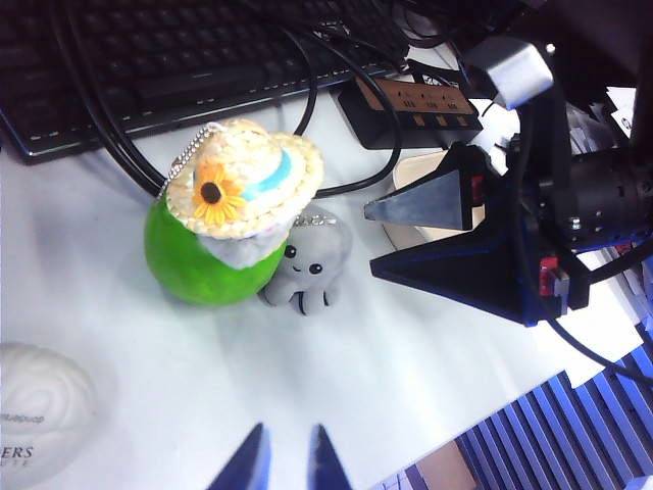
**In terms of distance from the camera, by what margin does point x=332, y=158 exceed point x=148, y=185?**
Roughly 147 mm

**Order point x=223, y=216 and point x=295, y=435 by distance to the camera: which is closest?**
Point x=223, y=216

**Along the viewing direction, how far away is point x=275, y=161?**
Roughly 190 mm

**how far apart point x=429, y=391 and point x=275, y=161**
Roughly 256 mm

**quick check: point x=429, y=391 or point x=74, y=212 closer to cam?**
Point x=74, y=212

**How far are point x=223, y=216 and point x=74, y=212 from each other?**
Roughly 146 mm

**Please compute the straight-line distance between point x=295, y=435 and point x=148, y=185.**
Roughly 184 mm

